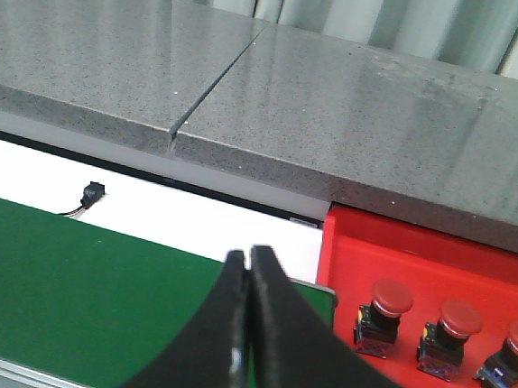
What's the actual width across the round red button cap at (458, 315)?
(A) 2.5 centimeters
(B) 3.8 centimeters
(C) 1.7 centimeters
B
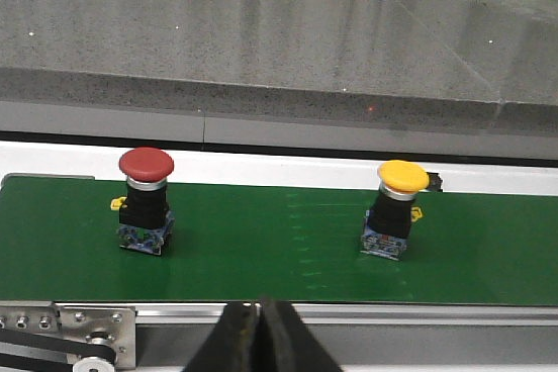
What's the actual width across the yellow button at (401, 176)?
(A) 5.5 centimeters
(B) 3.7 centimeters
B
